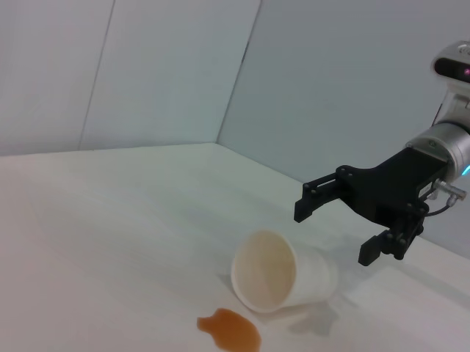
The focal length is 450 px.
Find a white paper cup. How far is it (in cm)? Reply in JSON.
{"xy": [283, 271], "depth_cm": 40.1}
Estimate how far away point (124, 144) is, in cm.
72.6
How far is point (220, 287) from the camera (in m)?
0.41
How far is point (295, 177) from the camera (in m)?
0.92
